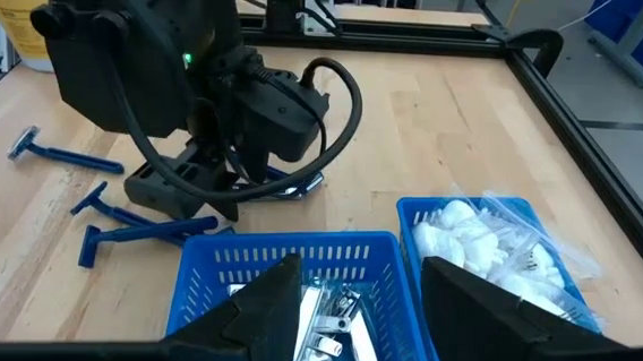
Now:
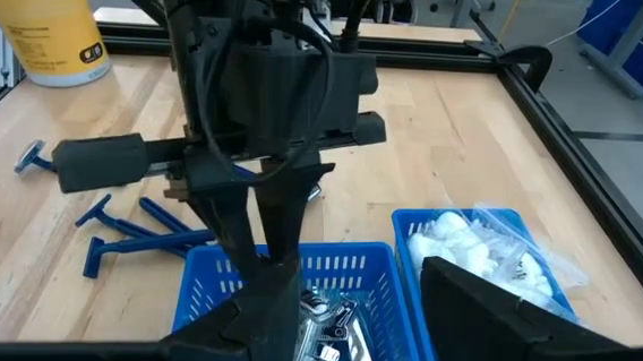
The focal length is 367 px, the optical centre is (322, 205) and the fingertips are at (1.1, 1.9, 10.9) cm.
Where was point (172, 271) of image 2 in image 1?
[169, 259]
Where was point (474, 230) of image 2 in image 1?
[483, 219]
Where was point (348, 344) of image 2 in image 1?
[350, 336]
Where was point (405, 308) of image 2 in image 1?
[411, 299]
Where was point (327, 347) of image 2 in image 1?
[329, 340]
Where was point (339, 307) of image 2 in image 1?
[341, 298]
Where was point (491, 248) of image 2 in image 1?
[501, 238]
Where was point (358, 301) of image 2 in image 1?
[361, 292]
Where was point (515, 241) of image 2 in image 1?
[526, 231]
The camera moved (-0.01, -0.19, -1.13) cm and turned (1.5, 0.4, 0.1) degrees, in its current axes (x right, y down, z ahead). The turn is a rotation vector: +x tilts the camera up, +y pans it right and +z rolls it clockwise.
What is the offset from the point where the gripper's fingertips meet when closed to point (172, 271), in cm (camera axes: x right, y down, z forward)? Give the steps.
Same point in image 1: (169, 259)
Lens distortion: small
With the camera's turn undone = (169, 259) rotated by (-1.5, -0.4, -0.1) degrees = (165, 269)
Parallax in x = 165 - 172 = -7 px, too small to triangulate
Estimated depth ≈ 31.8 cm
Right of the camera = (x - centre x) · depth / focal length = (172 - 322) · 31.8 / 367 = -13.0 cm
Down from the camera = (y - centre y) · depth / focal length = (271 - 205) · 31.8 / 367 = 5.7 cm
Offset = (right, down, depth) - fingertips = (-13.0, 5.7, 31.8) - (1.1, 1.9, 10.9) = (-14.1, 3.8, 20.9) cm
If I closed now, would that point be between the fingertips? no
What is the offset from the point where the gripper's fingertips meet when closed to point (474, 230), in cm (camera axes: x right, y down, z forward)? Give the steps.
Same point in image 1: (483, 219)
Lens distortion: small
With the camera's turn undone = (483, 219) rotated by (-1.5, -0.4, -0.1) degrees = (480, 228)
Parallax in x = 480 - 474 = 6 px, too small to triangulate
Estimated depth ≈ 28.4 cm
Right of the camera = (x - centre x) · depth / focal length = (474 - 322) · 28.4 / 367 = 11.8 cm
Down from the camera = (y - centre y) · depth / focal length = (230 - 205) · 28.4 / 367 = 1.9 cm
Offset = (right, down, depth) - fingertips = (11.8, 1.9, 28.4) - (1.1, 1.9, 10.9) = (10.7, 0.0, 17.5) cm
If I closed now, would that point be between the fingertips? no
